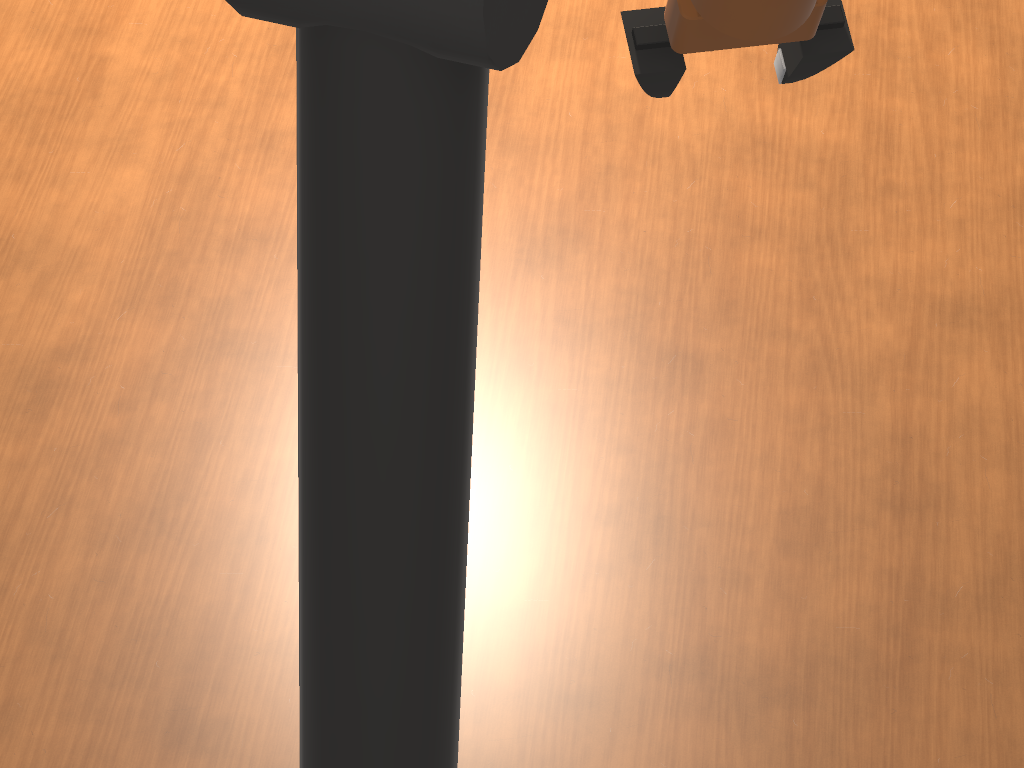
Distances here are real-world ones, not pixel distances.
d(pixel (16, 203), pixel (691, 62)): 1.7 ft
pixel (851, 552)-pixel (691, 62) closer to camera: pixel (851, 552)
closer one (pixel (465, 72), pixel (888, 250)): pixel (465, 72)
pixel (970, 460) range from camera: 5.2 ft
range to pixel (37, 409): 5.3 ft
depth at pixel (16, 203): 5.8 ft
